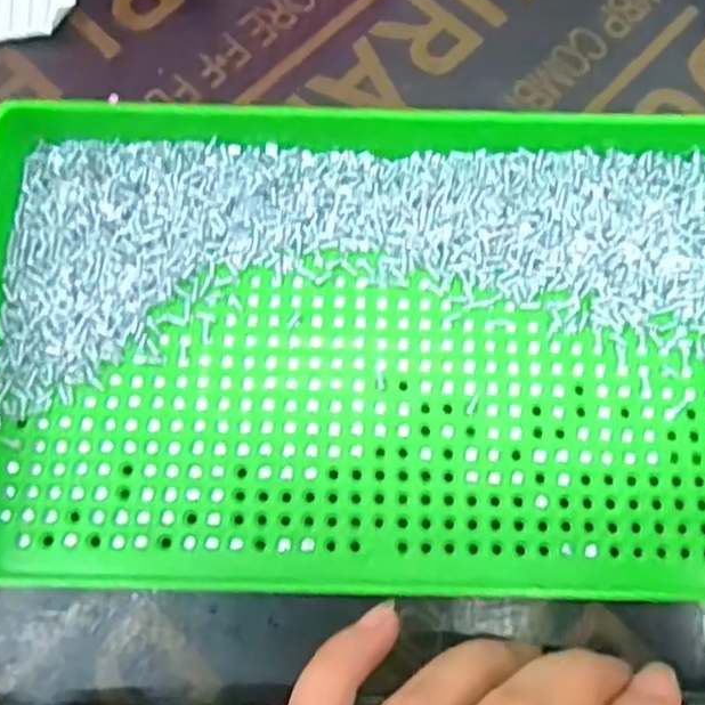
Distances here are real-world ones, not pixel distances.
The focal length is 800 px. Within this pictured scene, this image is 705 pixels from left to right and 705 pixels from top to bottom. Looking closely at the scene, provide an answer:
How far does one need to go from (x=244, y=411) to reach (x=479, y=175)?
0.111 meters

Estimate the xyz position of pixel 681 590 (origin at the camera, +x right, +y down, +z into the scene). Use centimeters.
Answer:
(9.7, 7.0, 23.8)

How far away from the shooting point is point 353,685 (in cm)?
19.4

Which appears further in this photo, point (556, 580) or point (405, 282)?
point (405, 282)

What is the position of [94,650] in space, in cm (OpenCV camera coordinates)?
(-7.7, 8.9, 24.5)

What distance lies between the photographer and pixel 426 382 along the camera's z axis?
255 millimetres

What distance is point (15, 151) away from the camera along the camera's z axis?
0.841ft

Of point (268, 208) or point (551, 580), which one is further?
point (268, 208)

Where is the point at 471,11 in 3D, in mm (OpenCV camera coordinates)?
(48, -136, 312)

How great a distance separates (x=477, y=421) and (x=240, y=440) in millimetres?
74

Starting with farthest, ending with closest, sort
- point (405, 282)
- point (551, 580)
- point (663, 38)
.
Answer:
point (663, 38) → point (405, 282) → point (551, 580)

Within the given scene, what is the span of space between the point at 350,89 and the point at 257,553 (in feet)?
0.575

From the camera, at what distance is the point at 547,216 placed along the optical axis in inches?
10.37

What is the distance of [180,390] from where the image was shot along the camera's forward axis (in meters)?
0.255

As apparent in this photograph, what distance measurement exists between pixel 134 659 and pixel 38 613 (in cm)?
3.2

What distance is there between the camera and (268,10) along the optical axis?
0.314m

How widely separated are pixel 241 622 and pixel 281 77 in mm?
198

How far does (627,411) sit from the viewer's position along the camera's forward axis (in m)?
0.253

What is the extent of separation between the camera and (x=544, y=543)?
0.241m

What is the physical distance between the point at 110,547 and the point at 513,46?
0.234m

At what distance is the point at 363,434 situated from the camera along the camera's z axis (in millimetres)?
250

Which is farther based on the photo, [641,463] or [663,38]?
[663,38]

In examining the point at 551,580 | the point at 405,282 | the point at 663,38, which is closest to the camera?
the point at 551,580
